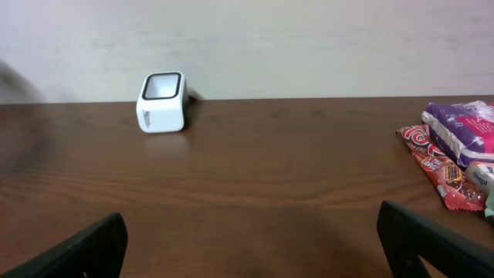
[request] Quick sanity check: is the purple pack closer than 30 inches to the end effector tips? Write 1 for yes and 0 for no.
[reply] 1
